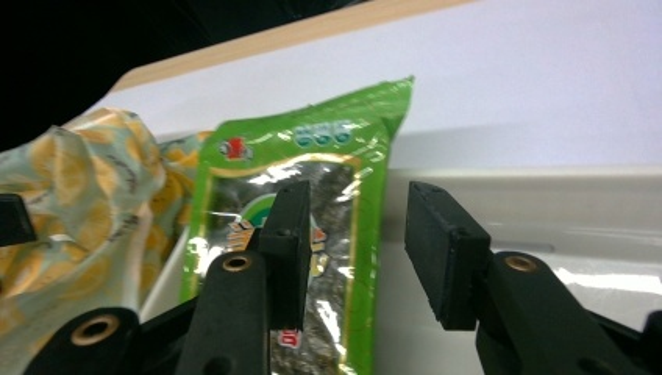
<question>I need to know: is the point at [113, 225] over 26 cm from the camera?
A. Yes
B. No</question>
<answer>B. No</answer>
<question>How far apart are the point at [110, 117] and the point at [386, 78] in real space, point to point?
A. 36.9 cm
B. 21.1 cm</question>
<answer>B. 21.1 cm</answer>
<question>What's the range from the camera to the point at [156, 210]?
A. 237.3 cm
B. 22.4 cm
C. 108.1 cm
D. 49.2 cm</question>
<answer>B. 22.4 cm</answer>
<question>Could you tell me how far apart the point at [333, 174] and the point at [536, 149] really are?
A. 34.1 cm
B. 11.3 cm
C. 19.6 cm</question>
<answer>B. 11.3 cm</answer>
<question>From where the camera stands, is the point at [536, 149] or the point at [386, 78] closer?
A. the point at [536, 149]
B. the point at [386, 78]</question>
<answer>A. the point at [536, 149]</answer>
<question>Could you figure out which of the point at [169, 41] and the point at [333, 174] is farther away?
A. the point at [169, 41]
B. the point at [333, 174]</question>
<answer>A. the point at [169, 41]</answer>
